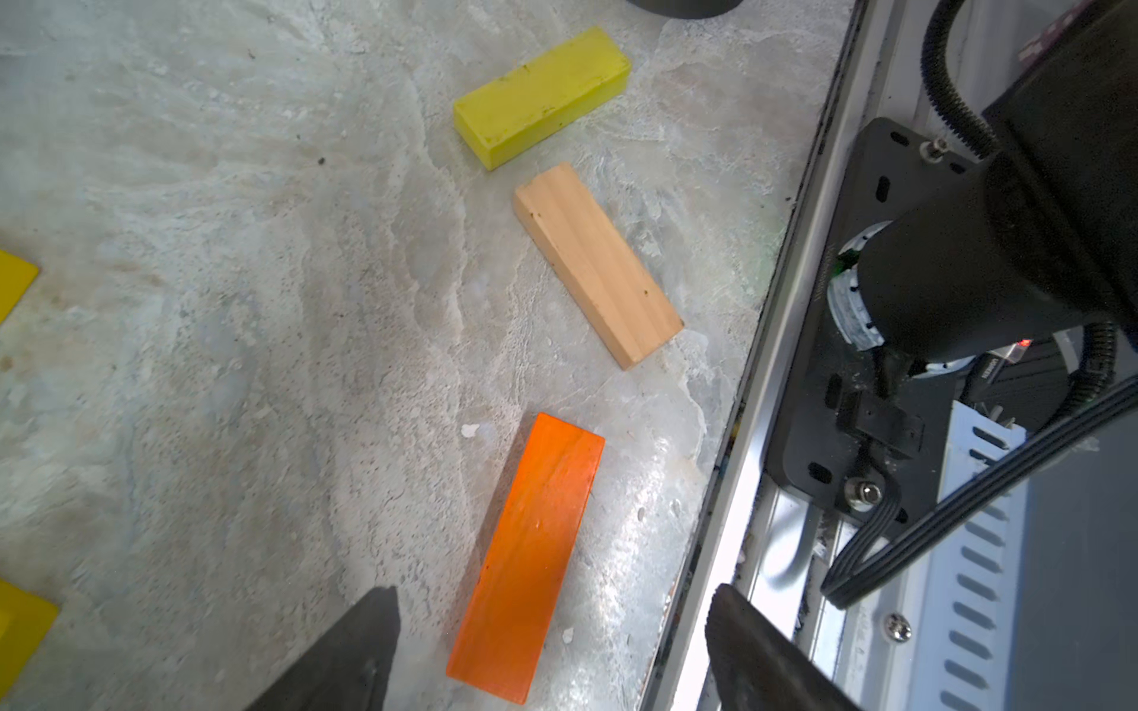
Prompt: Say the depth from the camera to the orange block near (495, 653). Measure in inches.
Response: Close to 5.4 inches.

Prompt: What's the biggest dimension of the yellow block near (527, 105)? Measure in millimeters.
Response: About 91 millimeters, I think.

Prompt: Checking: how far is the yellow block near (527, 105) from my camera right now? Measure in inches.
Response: 7.3 inches from the camera.

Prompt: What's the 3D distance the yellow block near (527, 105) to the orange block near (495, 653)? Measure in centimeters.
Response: Looks like 21.3 centimeters.

